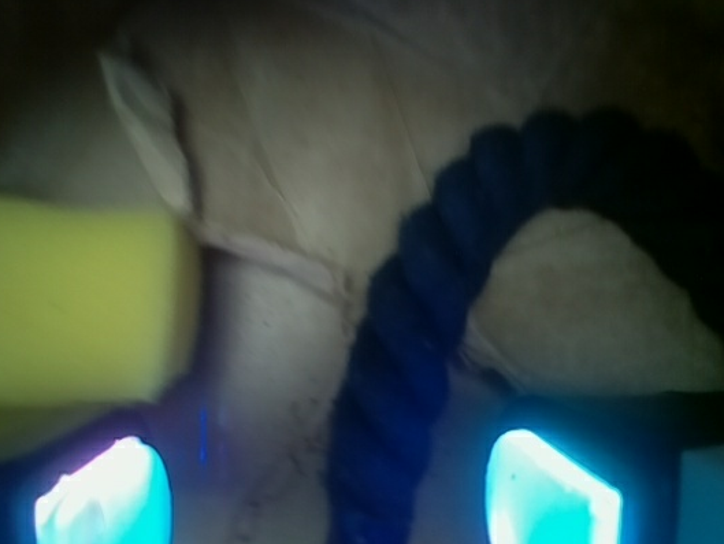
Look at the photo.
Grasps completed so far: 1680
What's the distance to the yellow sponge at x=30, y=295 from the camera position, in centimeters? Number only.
5.5
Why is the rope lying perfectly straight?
It isn't; it curves in an arch.
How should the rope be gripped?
Firmly, closing across its thickness.
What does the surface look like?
It is a pale, dimly lit surface with creases and a torn-looking edge.
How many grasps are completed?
1680 grasps.
